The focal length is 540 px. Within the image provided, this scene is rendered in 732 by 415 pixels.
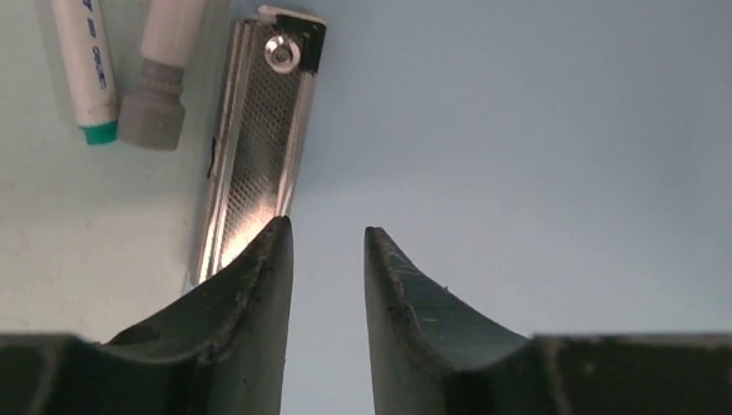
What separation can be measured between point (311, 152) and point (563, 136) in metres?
0.091

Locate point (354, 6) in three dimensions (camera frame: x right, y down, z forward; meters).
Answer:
(-0.004, -0.064, 0.169)

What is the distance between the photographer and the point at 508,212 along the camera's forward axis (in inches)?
7.97

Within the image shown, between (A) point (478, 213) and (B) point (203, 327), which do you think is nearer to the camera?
(B) point (203, 327)

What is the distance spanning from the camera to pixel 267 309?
3.88 inches

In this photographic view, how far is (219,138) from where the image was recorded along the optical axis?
0.554 feet

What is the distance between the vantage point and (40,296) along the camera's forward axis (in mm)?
180

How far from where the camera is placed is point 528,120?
193 millimetres

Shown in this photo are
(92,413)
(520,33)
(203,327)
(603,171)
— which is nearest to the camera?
(92,413)

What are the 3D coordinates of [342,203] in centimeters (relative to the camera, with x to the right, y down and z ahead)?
(-0.8, -0.1, 18.9)

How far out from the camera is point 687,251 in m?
0.223

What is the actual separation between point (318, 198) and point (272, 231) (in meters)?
0.051

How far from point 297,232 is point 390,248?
0.071 metres

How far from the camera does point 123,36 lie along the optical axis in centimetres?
16.0

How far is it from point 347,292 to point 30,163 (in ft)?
0.382

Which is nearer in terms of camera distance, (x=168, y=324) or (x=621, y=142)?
(x=168, y=324)

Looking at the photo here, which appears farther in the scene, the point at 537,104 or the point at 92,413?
the point at 537,104

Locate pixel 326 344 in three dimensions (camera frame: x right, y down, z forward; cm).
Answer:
(-1.5, 5.1, 20.6)

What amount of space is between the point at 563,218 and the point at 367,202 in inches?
2.97

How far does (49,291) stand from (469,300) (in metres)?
0.152

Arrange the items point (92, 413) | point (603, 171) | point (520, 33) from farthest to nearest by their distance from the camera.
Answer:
point (603, 171) → point (520, 33) → point (92, 413)

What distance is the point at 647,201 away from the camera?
0.212m

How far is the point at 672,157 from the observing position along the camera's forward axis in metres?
0.208
